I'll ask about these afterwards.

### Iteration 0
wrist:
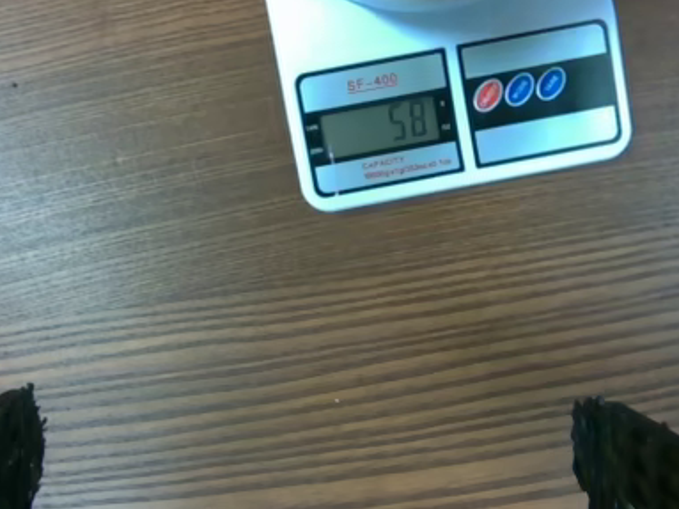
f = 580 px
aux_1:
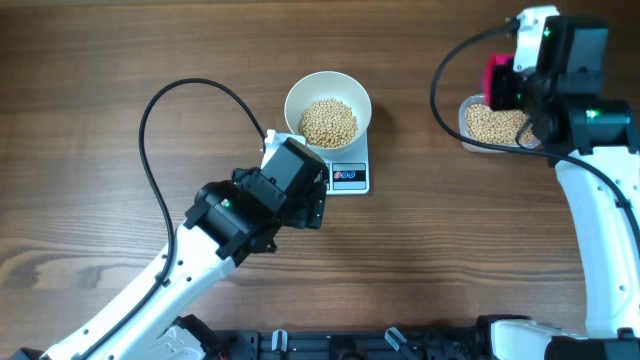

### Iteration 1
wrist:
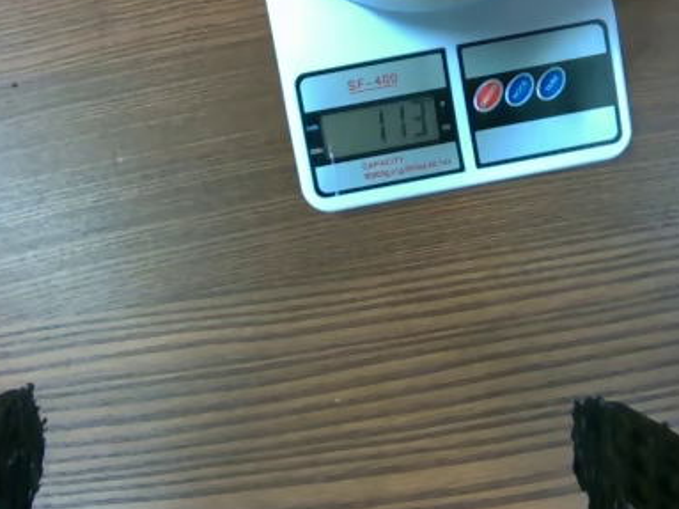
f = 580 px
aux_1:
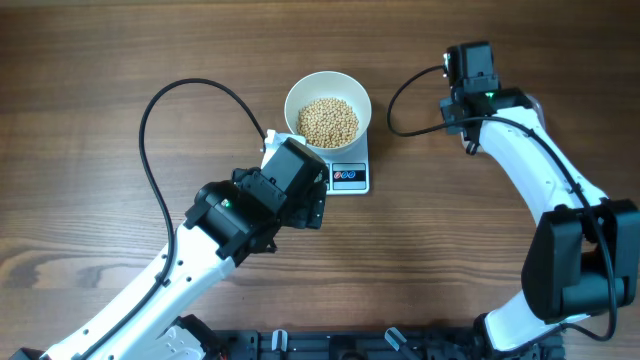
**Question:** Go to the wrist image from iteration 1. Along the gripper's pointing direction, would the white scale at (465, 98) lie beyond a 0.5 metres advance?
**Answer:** no

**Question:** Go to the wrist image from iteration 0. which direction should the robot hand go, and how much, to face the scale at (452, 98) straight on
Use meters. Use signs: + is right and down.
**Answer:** [0.058, -0.009]

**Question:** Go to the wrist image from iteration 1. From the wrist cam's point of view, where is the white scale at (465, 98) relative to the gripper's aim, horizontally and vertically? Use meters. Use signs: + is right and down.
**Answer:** [0.064, -0.009]

